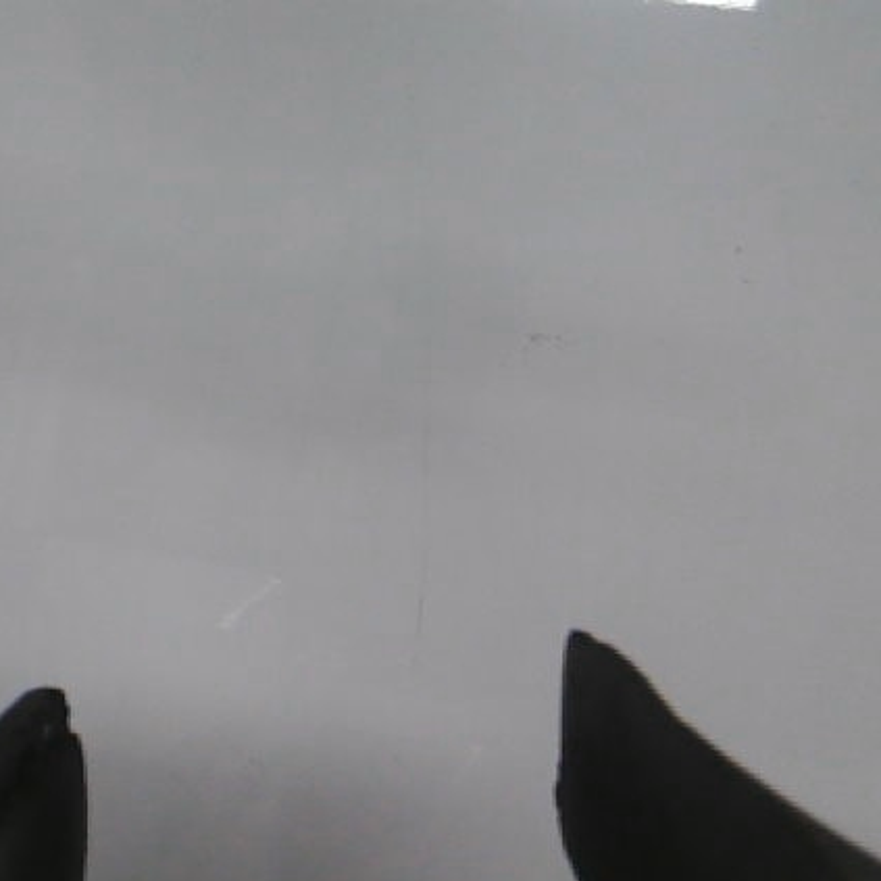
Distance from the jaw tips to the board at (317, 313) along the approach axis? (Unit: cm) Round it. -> 19
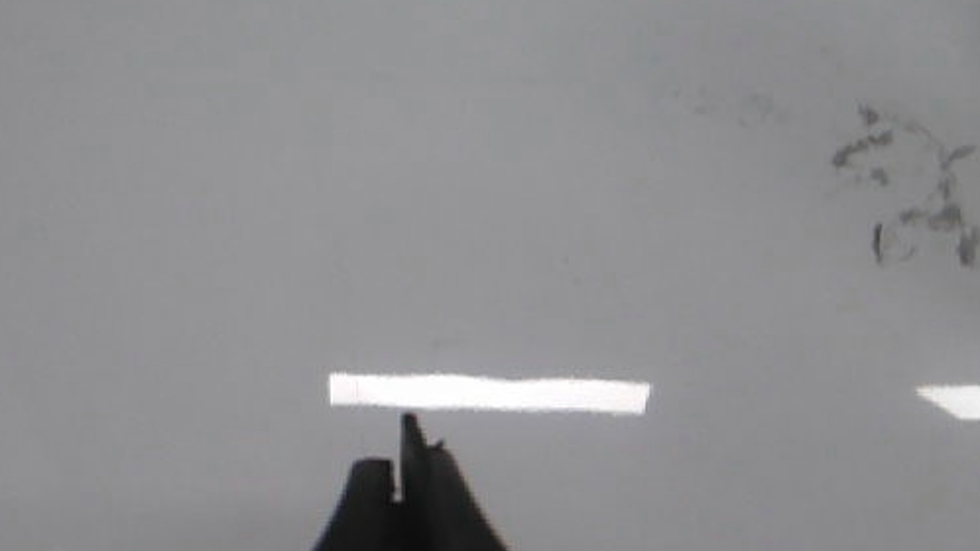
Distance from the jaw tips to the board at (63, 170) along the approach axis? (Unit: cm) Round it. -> 25
